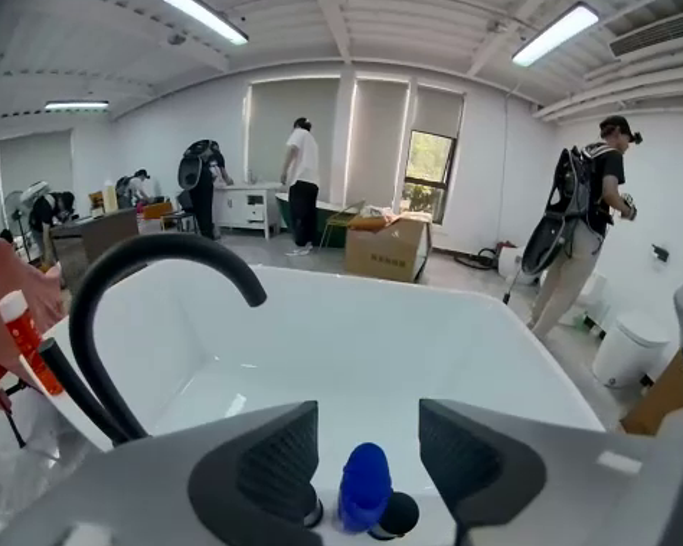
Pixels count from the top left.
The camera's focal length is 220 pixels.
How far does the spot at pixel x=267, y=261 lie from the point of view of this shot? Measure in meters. The distance between the lens and the spot at pixel x=267, y=261 is 2.52m.
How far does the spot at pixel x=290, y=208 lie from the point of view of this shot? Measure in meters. The distance between the lens and the spot at pixel x=290, y=208 is 2.56m.
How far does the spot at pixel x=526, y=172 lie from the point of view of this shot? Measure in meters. The distance between the lens and the spot at pixel x=526, y=172 is 2.64m.
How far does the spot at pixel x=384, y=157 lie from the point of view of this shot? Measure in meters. The distance between the lens and the spot at pixel x=384, y=157 is 3.29m.
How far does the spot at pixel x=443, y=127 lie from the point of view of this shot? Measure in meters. The distance between the lens and the spot at pixel x=443, y=127 is 2.95m.
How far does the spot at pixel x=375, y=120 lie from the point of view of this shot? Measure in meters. The distance between the lens and the spot at pixel x=375, y=120 is 3.11m.
